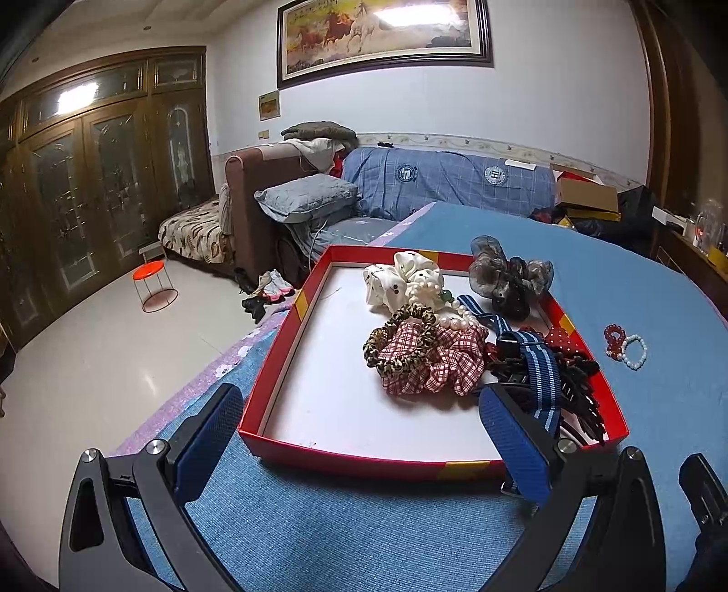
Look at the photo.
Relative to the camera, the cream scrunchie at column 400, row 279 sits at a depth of 245 millimetres.
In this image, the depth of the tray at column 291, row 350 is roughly 227 millimetres.
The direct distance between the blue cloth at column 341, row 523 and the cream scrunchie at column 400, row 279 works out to 195 millimetres.
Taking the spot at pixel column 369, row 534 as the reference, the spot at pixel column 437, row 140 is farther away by 1571 millimetres.
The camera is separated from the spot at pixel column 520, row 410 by 84 millimetres.
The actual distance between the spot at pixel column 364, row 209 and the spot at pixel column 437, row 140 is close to 744 millimetres.
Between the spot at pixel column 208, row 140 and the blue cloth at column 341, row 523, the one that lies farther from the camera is the spot at pixel column 208, row 140.
